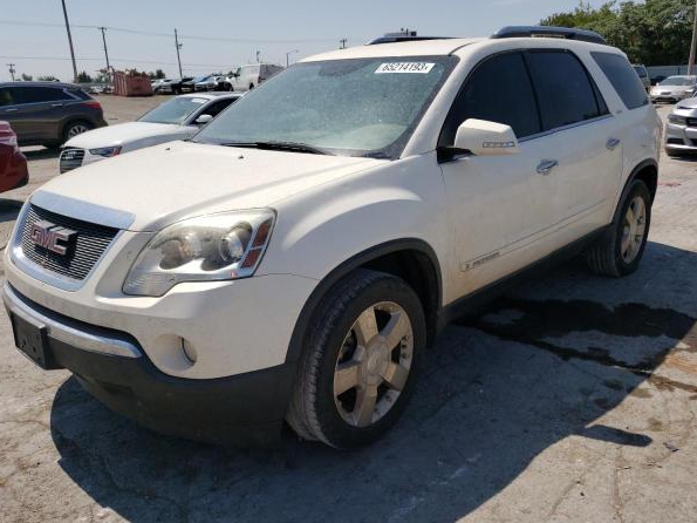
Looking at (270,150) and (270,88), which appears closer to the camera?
(270,150)

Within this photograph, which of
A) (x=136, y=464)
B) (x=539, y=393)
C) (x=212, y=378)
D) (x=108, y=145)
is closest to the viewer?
(x=212, y=378)

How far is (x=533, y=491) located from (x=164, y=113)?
891 centimetres

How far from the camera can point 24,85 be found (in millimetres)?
14812

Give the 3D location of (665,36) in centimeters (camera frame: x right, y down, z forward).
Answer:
(2616, -1849, 5250)

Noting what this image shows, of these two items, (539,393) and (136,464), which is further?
(539,393)

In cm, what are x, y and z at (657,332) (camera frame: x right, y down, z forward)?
(201, 46, 414)

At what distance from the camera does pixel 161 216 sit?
241cm

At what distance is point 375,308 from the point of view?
2787mm

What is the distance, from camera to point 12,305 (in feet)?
9.16

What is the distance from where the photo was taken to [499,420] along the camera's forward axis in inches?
123

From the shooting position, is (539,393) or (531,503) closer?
(531,503)

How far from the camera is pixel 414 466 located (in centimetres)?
277

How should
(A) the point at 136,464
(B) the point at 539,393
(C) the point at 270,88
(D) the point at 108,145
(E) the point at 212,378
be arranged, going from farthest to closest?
(D) the point at 108,145 > (C) the point at 270,88 > (B) the point at 539,393 > (A) the point at 136,464 > (E) the point at 212,378

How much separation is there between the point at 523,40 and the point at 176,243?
265cm

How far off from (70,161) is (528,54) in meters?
7.04

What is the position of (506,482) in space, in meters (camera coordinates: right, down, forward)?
(0.66, 0.92, 2.65)

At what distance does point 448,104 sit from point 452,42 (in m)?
0.73

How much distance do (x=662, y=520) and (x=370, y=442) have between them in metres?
1.18

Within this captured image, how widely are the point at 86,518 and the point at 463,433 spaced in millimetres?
1669

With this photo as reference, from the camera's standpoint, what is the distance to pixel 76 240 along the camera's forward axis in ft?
8.45

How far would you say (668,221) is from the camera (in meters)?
7.10

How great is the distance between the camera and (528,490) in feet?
8.50
